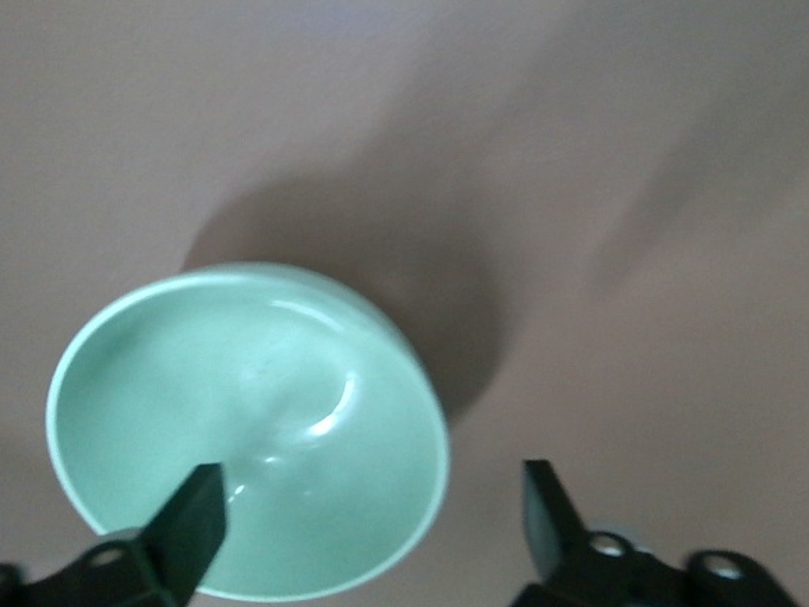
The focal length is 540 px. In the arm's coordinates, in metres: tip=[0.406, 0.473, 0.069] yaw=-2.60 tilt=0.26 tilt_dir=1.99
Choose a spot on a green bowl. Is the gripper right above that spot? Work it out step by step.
Green bowl: pixel (258, 369)
Spot straight below the gripper: (386, 381)
Offset right in the picture ≈ -0.052 m
Offset up in the picture ≈ 0.001 m
Picture right, in the arm's axes = (cos(yaw), sin(yaw)) = (cos(-2.60), sin(-2.60)) = (-0.857, -0.516)
Picture up, in the arm's axes = (-sin(yaw), cos(yaw)) = (0.516, -0.857)
Move = offset right × picture right + offset up × picture up = -0.052 × (-0.857, -0.516) + 0.001 × (0.516, -0.857) = (0.045, 0.026) m
Goal = tip + move = (0.406, 0.473) + (0.045, 0.026) = (0.451, 0.499) m
Distance to move = √(0.045² + 0.026²) = 0.052 m
Lined up (within 0.02 m)? 0.052 ≥ 0.02, so no
